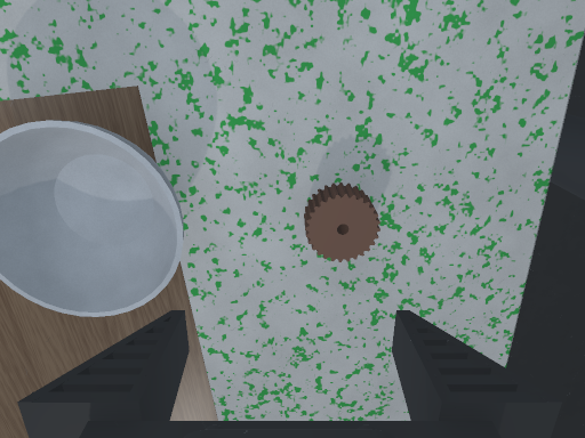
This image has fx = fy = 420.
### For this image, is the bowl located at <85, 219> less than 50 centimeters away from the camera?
yes

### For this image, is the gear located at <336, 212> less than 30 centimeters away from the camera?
yes

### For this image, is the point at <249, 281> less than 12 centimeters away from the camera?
no

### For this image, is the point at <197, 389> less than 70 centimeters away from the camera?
yes

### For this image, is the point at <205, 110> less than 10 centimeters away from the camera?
no

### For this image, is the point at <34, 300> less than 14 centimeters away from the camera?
no

